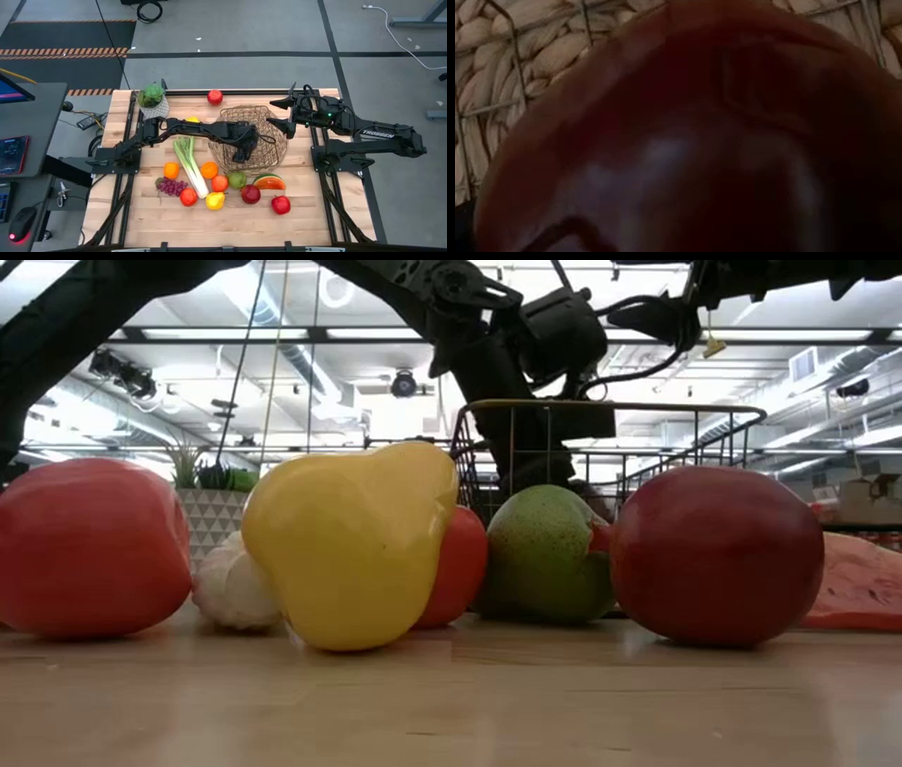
Q: Find the depth of point (x=692, y=24).
A: 6.8 centimetres
Q: Which is the more distant of point (x=561, y=72) and the dark red apple @ (x=734, y=187)?
A: Point (x=561, y=72)
Q: Please tell me whether point (x=548, y=67) or point (x=548, y=237) is farther from the camera.
A: Point (x=548, y=67)
Q: Find the distance between point (x=580, y=131) and the camera.
A: 6.4 centimetres
Q: Between the dark red apple @ (x=734, y=187) and point (x=548, y=67), how far is it?
A: 11.8 centimetres
Q: How far from the camera would you say point (x=727, y=83) is?
A: 6.1 centimetres
Q: Say the depth of point (x=491, y=32).
A: 16.5 centimetres
